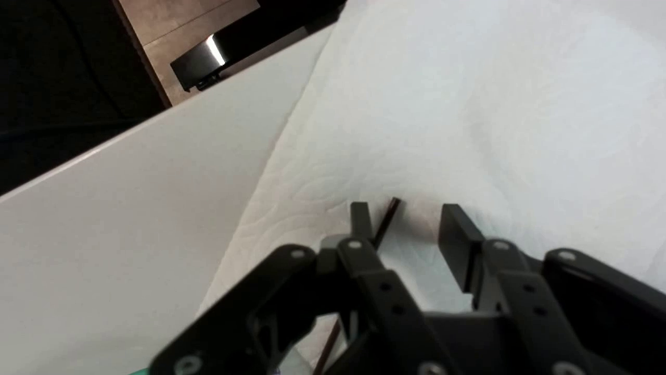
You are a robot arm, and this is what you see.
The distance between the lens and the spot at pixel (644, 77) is 16.7 cm.
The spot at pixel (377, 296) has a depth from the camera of 9.3 cm.
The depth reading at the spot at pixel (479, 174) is 17.4 cm.
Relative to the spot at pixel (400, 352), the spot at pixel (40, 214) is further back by 11.2 cm.
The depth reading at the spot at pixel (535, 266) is 12.5 cm.
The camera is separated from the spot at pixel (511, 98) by 17.0 cm.
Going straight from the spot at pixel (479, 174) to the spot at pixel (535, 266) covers 5.8 cm.
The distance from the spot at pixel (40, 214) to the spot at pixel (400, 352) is 19.2 cm.
